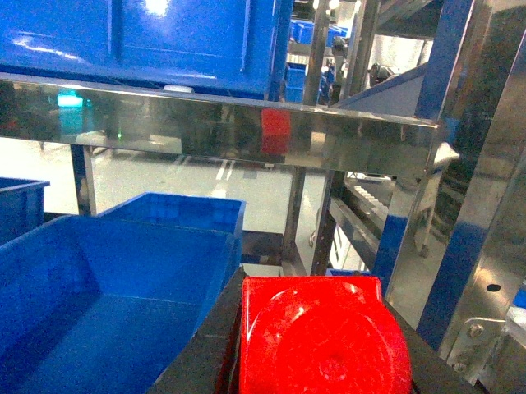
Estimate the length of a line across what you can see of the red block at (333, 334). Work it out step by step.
Real span ≈ 3.2 cm
Edge pixels: (241, 334), (403, 334)
Span in the image = 403 - 241 = 162 px
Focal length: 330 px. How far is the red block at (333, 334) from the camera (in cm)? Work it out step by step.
Depth = focal length · real span / span in the image = 330 · 3.2 / 162 = 6.5 cm
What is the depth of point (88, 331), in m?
0.56
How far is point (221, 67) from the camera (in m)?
0.26
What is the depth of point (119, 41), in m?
0.25
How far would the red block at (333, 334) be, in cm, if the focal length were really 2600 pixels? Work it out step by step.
Depth = focal length · real span / span in the image = 2600 · 3.2 / 162 = 51.4 cm
